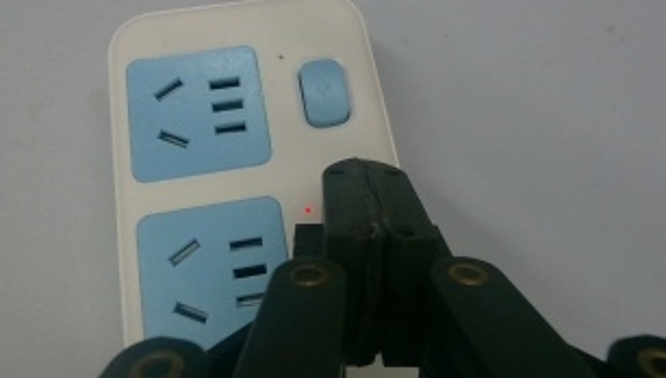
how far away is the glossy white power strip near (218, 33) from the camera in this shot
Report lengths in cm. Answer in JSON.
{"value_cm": 12.6}
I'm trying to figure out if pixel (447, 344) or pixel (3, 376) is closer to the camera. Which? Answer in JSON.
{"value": "pixel (447, 344)"}
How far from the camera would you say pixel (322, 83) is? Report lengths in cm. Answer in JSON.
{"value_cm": 12.3}
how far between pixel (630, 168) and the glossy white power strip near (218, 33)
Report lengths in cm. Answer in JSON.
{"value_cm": 13.7}
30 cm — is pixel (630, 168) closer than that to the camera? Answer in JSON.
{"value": true}
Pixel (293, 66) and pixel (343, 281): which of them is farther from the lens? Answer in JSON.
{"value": "pixel (293, 66)"}
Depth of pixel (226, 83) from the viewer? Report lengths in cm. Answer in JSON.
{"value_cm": 12.2}
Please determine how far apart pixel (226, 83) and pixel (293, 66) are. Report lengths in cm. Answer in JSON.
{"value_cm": 1.8}
